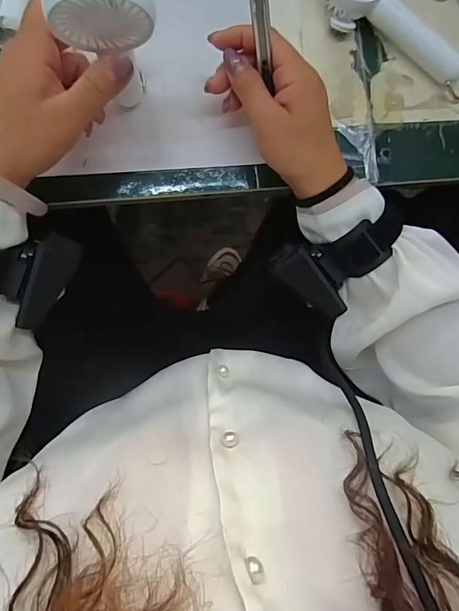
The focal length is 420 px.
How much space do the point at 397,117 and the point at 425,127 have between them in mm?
28

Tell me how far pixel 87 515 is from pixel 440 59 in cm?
40.8

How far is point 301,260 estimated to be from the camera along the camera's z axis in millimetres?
328

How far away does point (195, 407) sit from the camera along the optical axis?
28.9 centimetres

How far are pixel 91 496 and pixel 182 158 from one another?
25.6 cm

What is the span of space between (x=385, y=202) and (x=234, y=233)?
2.566 ft

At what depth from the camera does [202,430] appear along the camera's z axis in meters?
0.269

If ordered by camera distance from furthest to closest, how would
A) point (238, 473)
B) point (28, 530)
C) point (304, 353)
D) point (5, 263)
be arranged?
point (304, 353) → point (5, 263) → point (238, 473) → point (28, 530)

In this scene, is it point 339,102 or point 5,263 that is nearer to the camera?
point 5,263

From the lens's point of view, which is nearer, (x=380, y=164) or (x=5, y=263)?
(x=5, y=263)

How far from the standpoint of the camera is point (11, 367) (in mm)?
336

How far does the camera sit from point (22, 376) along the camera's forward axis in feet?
1.137

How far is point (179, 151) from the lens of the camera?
1.138ft

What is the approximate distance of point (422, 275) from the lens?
29.9 centimetres

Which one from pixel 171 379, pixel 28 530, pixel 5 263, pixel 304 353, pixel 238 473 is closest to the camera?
pixel 28 530

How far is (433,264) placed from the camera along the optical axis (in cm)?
30.4

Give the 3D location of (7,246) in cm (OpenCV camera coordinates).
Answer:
(-14.7, -4.0, 27.2)

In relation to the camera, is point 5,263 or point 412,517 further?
point 5,263

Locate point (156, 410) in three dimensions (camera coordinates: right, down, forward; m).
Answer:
(-0.048, 0.066, 0.282)

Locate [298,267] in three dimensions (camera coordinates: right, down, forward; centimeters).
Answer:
(5.4, -3.2, 33.3)

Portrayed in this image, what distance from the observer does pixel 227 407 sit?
11.28 inches

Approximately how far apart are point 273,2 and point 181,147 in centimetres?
15.1

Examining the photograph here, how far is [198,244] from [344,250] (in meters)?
0.791
